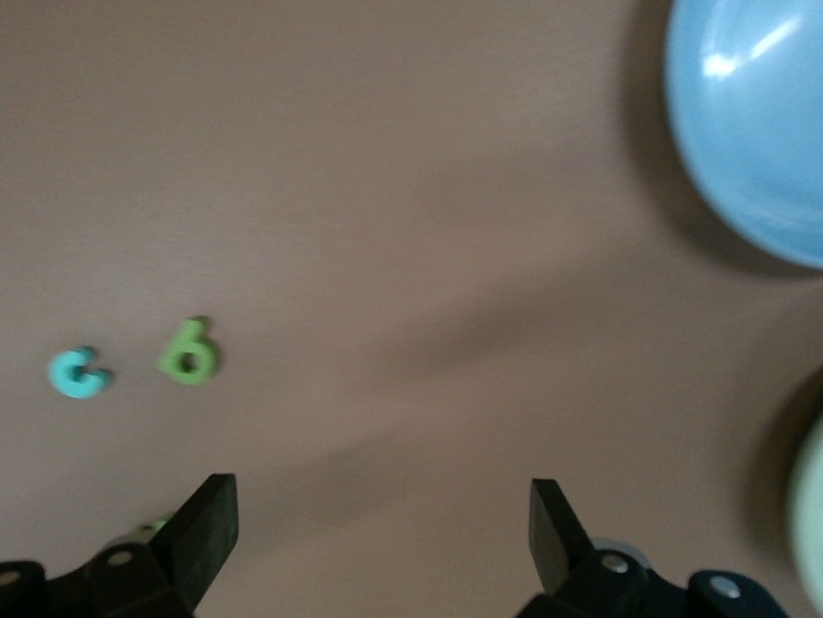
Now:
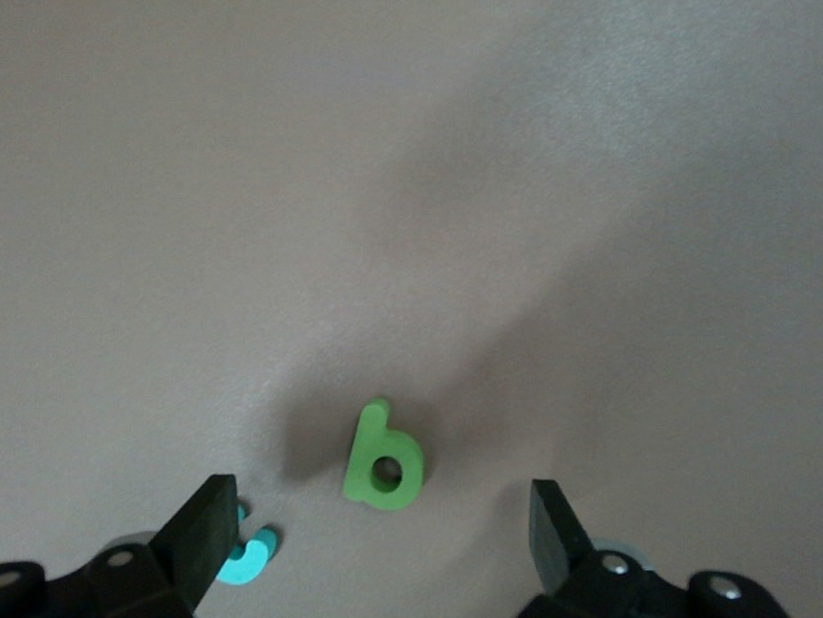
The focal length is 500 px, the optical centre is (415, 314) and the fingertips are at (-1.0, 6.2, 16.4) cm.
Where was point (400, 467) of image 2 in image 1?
[197, 362]
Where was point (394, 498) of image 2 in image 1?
[190, 377]
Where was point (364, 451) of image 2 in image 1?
[175, 346]
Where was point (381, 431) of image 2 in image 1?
[190, 338]
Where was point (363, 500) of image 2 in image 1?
[168, 373]
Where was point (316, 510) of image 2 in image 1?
[138, 370]
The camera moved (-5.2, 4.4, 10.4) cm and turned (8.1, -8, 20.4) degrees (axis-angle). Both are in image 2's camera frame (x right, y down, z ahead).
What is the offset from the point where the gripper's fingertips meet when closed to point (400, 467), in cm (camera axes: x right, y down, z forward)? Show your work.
Same point in image 1: (197, 362)
Lens distortion: small
Without the rotation = (197, 362) rotated by (-8.1, 8, -20.4) degrees = (311, 490)
Shift in x = 311 − 400 = -89 px
Pixels from centre = 311 − 415 = -104 px
Depth = (focal length × move right − pixels from centre × move ahead) / shift = (500 × (-5.2) − (-104) × 10.4) / (-89) = (-2600 − (-1081.6)) / (-89) = -1518.4 / (-89) = 17.1 cm
Right of the camera = (x − centre x) × depth / focal length = (400 − 415) × 17.1 / 500 = -0.5 cm
Down from the camera = (y − centre y) × depth / focal length = (467 − 314) × 17.1 / 500 = 5.2 cm
From the fingertips = (right, down, depth) − fingertips = (-0.5, 5.2, 17.1) − (-1.0, 6.2, 16.4) = (0.5, -1.0, 0.7) cm
Would closing now pinch that exact spot? maybe
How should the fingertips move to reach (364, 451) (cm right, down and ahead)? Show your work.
Same point in image 1: (175, 346)
Lens distortion: small
Without the rotation = (175, 346) rotated by (-8.1, 8, -20.4) degrees = (286, 482)
Shift in x = 286 − 364 = -78 px
Pixels from centre = 286 − 415 = -129 px
Depth = (focal length × move right − pixels from centre × move ahead) / shift = (500 × (-5.2) − (-129) × 10.4) / (-78) = (-2600 − (-1341.6)) / (-78) = -1258.4 / (-78) = 16.1 cm
Right of the camera = (x − centre x) × depth / focal length = (364 − 415) × 16.1 / 500 = -1.6 cm
Down from the camera = (y − centre y) × depth / focal length = (451 − 314) × 16.1 / 500 = 4.4 cm
From the fingertips = (right, down, depth) − fingertips = (-1.6, 4.4, 16.1) − (-1.0, 6.2, 16.4) = (-0.6, -1.8, -0.3) cm
Would closing now pinch that exact spot? no
